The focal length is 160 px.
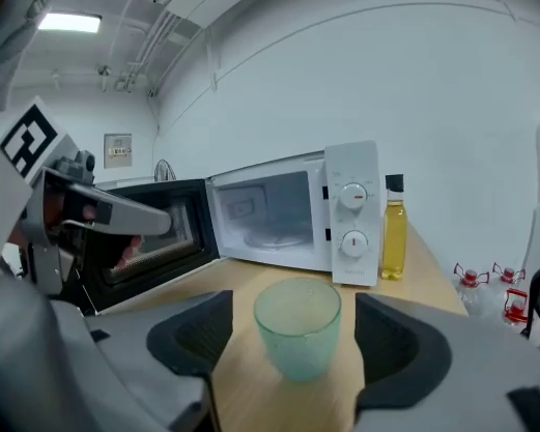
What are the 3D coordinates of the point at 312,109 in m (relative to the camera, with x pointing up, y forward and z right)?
(0.630, 0.784, 0.234)

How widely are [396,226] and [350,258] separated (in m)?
0.099

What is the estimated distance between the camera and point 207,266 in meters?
0.440

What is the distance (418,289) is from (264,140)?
43.68 inches

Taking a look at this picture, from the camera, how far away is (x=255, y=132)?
1056 mm

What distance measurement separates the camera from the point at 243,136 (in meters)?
1.132

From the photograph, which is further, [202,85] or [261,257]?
[202,85]

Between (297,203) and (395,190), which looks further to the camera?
(297,203)

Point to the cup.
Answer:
(297, 334)

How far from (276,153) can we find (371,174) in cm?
89.7

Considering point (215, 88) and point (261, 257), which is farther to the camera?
point (215, 88)

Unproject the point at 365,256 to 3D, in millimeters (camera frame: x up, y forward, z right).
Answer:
(-65, 212, 146)

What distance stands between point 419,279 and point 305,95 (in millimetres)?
1034

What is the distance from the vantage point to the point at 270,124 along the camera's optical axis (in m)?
0.975

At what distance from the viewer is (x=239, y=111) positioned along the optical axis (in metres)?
1.099

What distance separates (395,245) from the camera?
0.217 meters

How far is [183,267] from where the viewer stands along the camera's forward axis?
373mm

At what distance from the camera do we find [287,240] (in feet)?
1.379
